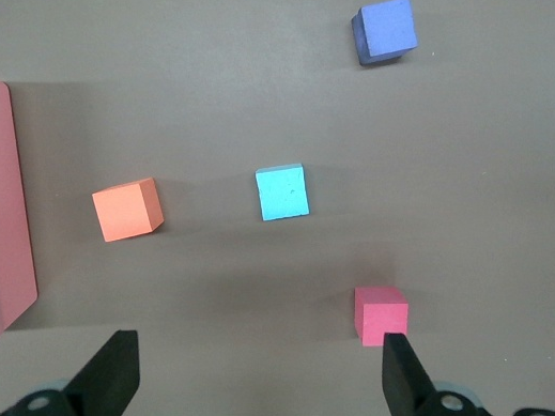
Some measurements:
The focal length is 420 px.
For the small sky-blue foam cube at 281,188, the width is 56 mm.
From the look of it, the small sky-blue foam cube at 281,188 is 505 mm from the camera.
